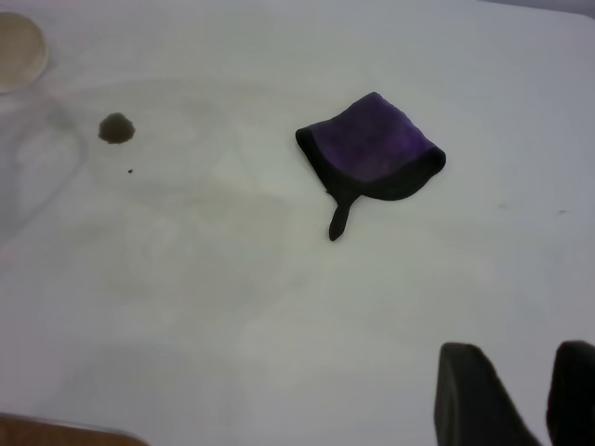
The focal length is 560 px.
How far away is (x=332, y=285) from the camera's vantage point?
511mm

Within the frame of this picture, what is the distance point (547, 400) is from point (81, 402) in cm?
37.4

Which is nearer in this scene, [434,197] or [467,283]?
[467,283]

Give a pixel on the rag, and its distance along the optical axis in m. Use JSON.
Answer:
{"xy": [372, 150], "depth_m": 0.576}

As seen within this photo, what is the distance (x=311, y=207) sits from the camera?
0.553m

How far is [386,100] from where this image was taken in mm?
614

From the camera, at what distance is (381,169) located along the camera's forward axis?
0.565 meters

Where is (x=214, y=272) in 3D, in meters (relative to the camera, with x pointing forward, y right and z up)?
(0.513, -0.071, -0.041)

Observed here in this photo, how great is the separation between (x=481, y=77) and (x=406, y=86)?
0.089 meters

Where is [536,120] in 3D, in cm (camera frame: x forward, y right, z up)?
(62.3, 26.7, 11.8)

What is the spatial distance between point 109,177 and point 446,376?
0.508m

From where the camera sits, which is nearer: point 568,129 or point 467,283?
point 467,283

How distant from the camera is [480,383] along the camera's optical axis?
0.103m

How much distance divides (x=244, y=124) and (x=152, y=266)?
0.616 ft

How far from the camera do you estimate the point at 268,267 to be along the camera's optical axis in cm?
51.8

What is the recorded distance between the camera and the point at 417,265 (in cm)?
52.5

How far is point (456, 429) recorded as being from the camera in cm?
8.7

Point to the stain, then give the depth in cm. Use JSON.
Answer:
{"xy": [116, 127], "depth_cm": 59.5}

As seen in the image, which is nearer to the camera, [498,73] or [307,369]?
[307,369]
